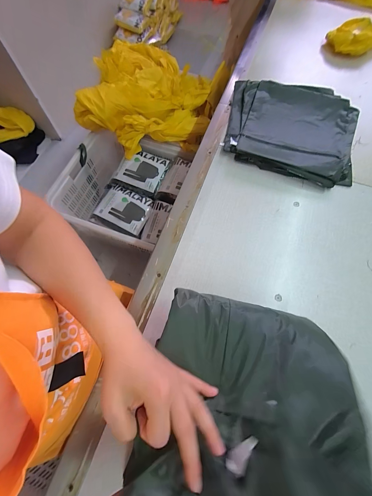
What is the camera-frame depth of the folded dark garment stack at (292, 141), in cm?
62.1
